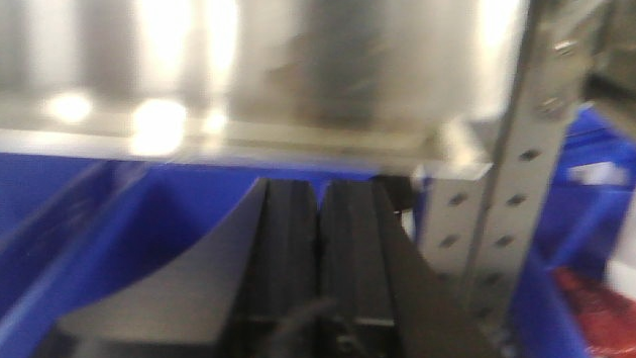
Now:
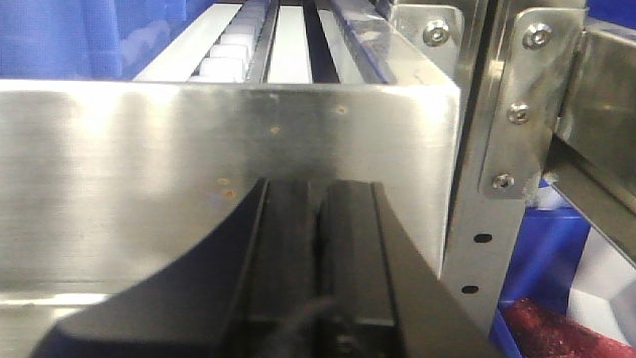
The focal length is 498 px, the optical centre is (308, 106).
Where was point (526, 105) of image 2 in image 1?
[572, 42]
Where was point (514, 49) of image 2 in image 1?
out of view
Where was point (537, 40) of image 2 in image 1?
out of view
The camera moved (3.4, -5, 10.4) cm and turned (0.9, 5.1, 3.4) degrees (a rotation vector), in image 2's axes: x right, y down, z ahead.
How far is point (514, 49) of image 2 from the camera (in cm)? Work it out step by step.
Same point in image 1: out of view, so can't triangulate
Depth by eye ≈ 27.1 cm
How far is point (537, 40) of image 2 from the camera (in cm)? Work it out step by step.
Same point in image 1: out of view, so can't triangulate
Depth by eye ≈ 26.9 cm
